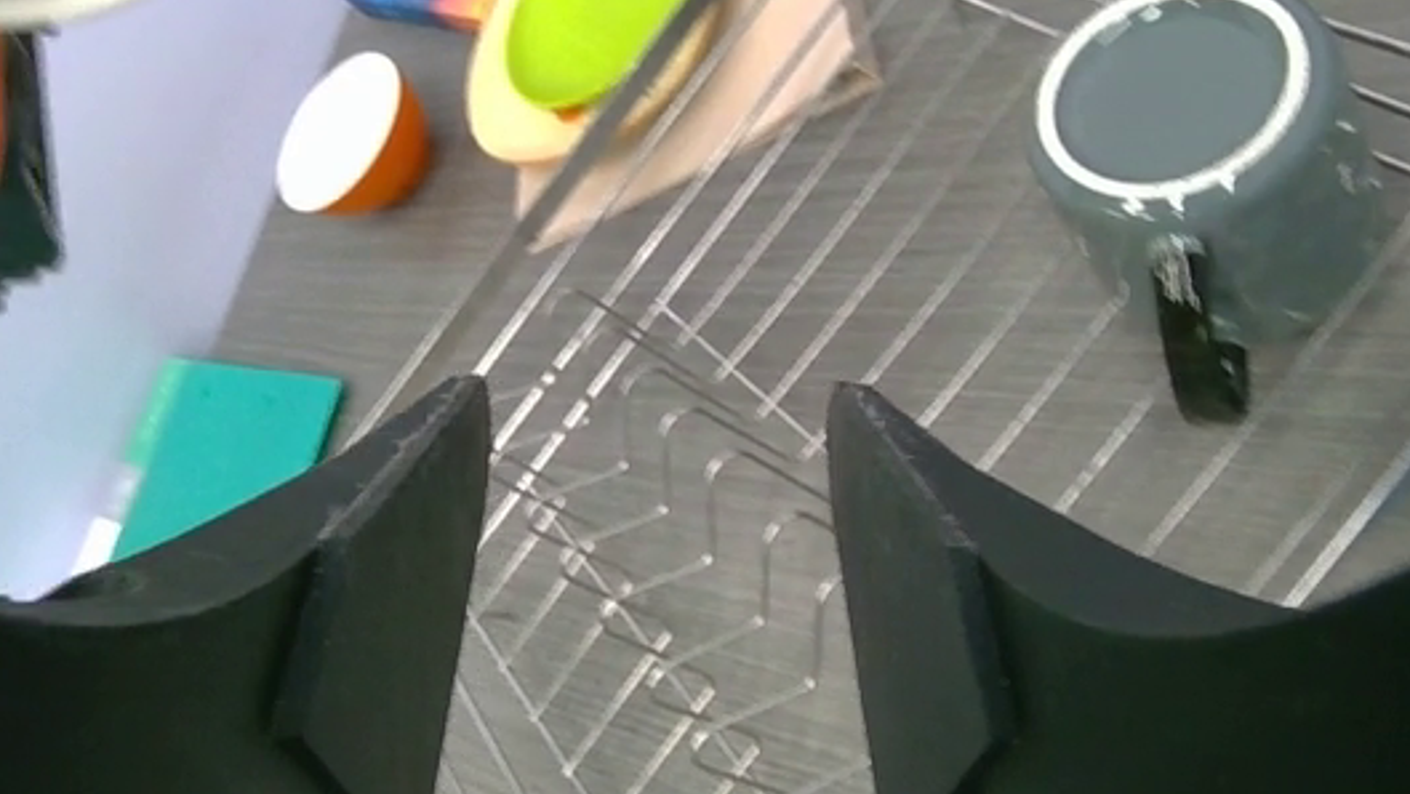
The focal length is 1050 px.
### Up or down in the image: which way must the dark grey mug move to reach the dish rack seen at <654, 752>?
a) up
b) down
b

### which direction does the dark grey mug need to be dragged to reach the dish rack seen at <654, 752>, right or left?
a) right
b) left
b

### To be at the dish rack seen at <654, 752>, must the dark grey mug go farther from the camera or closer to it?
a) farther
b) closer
a

